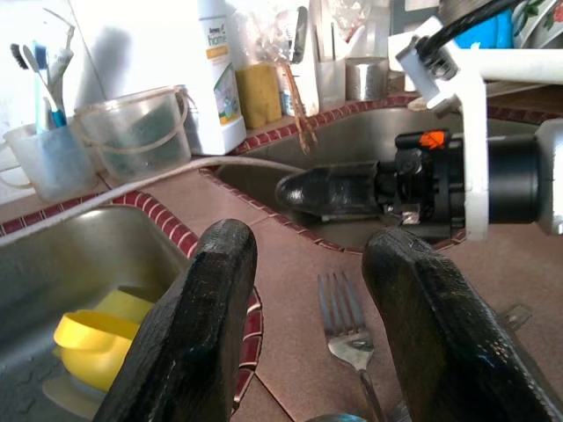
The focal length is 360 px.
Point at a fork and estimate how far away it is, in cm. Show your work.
Pixel: (347, 332)
Edge pixels: (332, 353), (372, 343)
Span in pixels = sqrt((372 - 332)^2 + (353 - 343)^2) = 41 px
True span ≈ 2.3 cm
Distance from the camera = focal length * true span / span in pixels = 360 * 2.3 / 41 = 20.2 cm
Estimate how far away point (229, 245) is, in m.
0.082
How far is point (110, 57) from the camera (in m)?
0.450
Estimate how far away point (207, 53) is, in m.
0.414
